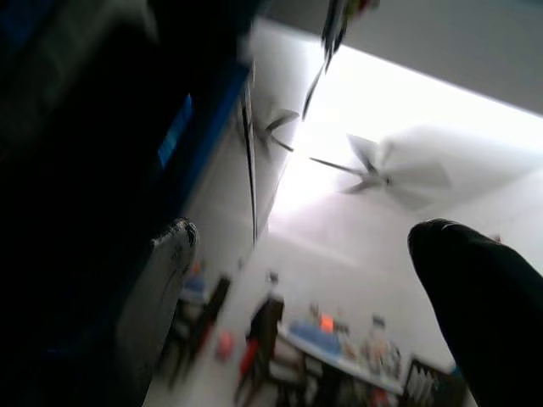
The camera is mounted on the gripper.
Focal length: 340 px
(1) Tell me how far into the scene the spot at (161,260) sits, measured from the camera. In inches, please.
Solution: Approximately 3.1 in.
(2) Compute the depth of the spot at (518,257) in camera coordinates. In inches, please.
Solution: Approximately 2.9 in.
(3) Of the spot at (418,270) and the spot at (139,272), which lies nearer to the camera?
Solution: The spot at (139,272).
(4) Given 5.6 in, is the spot at (145,265) nearer the camera than that? Return a boolean.
Solution: True
(5) 1 in — is the spot at (506,264) closer than that to the camera? Return a boolean.
Solution: False
(6) If you measured straight from the spot at (145,265) to the spot at (161,260) with a ruler, what would you get, in inches?
Solution: Approximately 0.4 in.
(7) If I drew a straight line from the spot at (418,270) to the spot at (139,272), how long would it be, in inches?
Solution: Approximately 3.0 in.
